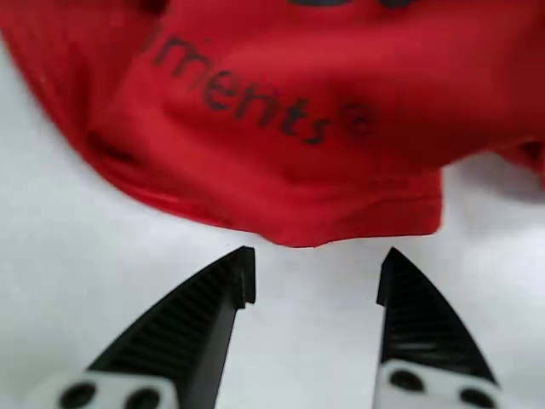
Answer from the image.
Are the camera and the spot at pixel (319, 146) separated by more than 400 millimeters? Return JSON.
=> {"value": false}
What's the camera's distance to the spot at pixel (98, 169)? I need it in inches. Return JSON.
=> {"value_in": 6.8}
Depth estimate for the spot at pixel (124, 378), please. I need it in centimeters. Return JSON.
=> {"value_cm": 7.5}
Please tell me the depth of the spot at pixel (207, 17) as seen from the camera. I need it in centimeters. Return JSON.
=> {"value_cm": 14.5}
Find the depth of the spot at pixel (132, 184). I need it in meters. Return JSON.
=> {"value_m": 0.176}
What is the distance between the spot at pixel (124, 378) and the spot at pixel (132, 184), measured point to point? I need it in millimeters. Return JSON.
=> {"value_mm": 115}
